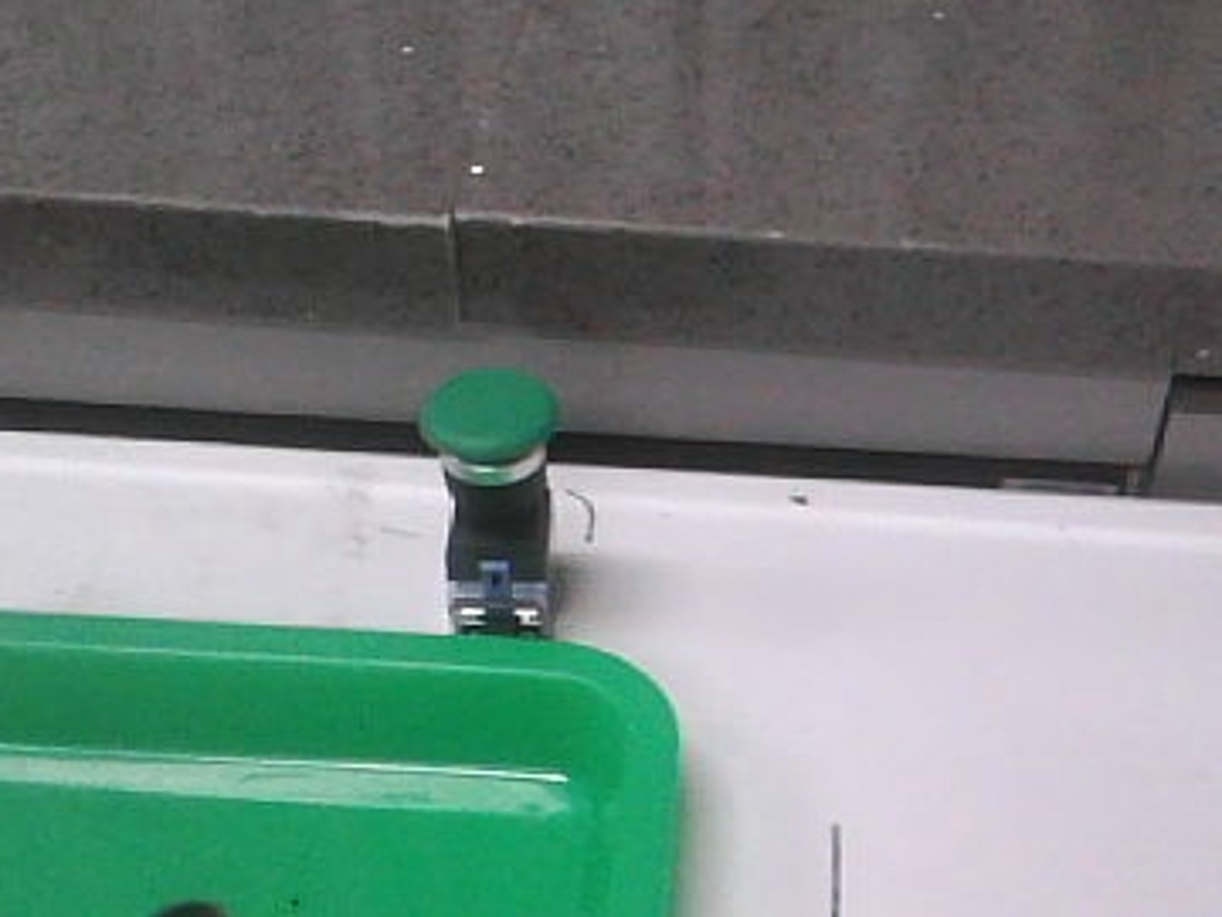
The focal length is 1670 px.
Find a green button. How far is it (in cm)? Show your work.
Position in the image: (487, 416)
Endpoints: (422, 417), (558, 417)
Apparent span = 558 - 422 = 136 px
Actual span ≈ 3.7 cm
Distance from the camera = focal length * actual span / apparent span = 1670 * 3.7 / 136 = 45.4 cm
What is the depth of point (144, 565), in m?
0.52
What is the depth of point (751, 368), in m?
0.54
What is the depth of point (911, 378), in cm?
54.0
